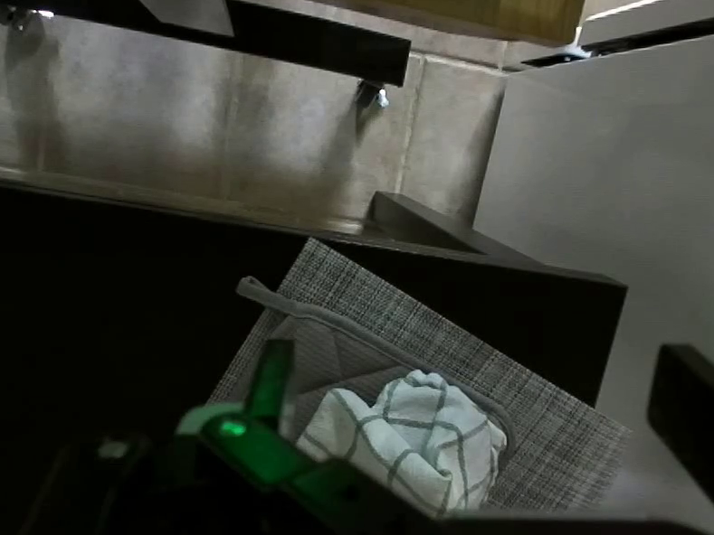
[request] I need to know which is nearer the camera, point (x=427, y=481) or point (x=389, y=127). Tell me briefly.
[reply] Going with point (x=427, y=481).
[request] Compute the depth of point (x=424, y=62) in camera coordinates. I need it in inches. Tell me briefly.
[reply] Close to 46.2 inches.
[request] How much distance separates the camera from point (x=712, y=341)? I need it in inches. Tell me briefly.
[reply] Close to 24.0 inches.
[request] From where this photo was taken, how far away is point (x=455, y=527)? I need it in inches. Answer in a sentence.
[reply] I'd say 3.3 inches.
